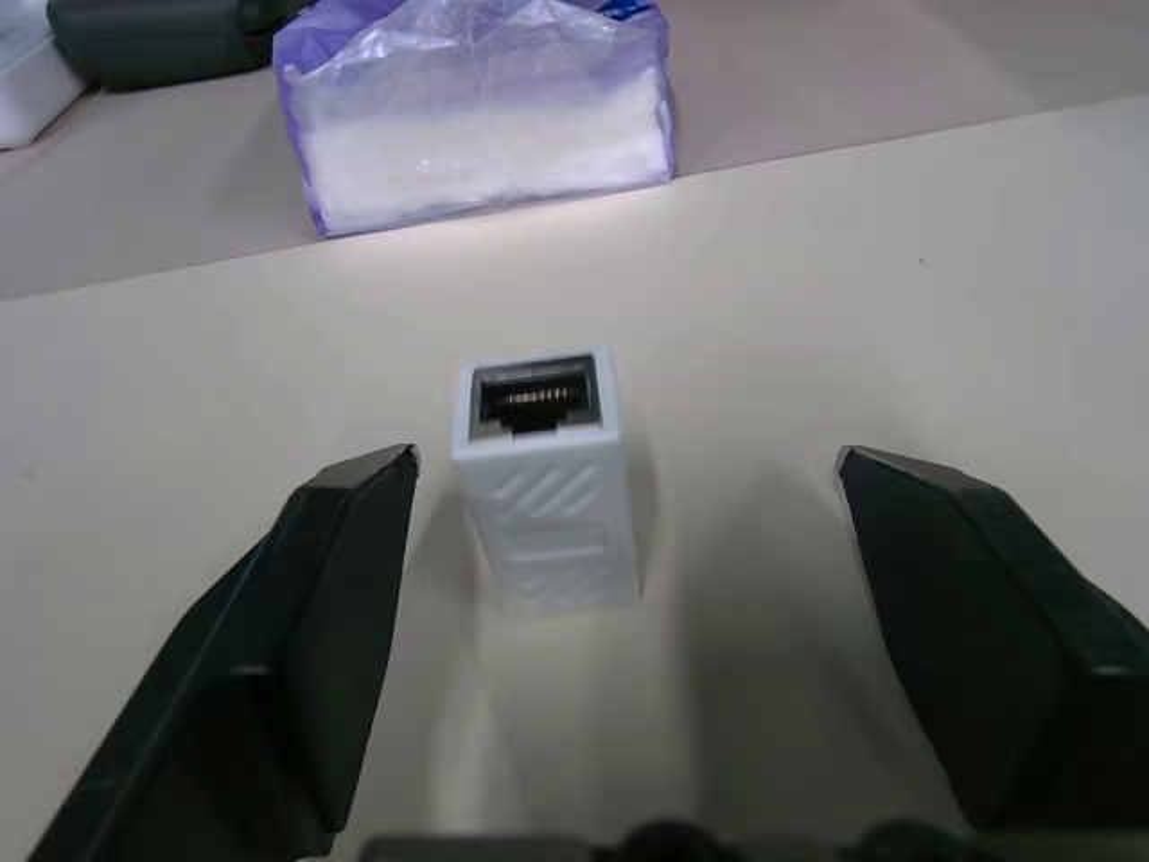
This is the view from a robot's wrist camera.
If the gripper always grabs whichever remaining object is closest to the camera, would it grab the tissue pack earlier than the coupler?
no
If the image is revealed gradually from the bottom up, which of the coupler or the tissue pack appears last?
the tissue pack
Would the coupler lead if the coupler and the tissue pack got reeled in toward the camera together?
yes
Treated as a south-up map, would the coupler lie to the south of the tissue pack?
no
